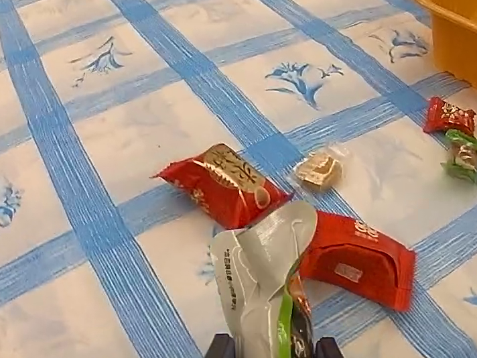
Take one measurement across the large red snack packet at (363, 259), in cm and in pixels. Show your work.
Actual size ~ 3.4 cm
Endpoints: (352, 291), (374, 229)
Size in pixels = sqrt((374 - 352)**2 + (291 - 229)**2) = 66 px
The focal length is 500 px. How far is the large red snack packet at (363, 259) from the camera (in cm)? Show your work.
Depth = focal length * actual size / size in pixels = 500 * 3.4 / 66 = 25.8 cm
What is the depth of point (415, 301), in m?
0.26
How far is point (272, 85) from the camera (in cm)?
35.6
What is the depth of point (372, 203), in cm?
29.4
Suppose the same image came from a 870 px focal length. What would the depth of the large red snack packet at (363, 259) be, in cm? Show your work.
Depth = focal length * actual size / size in pixels = 870 * 3.4 / 66 = 44.8 cm
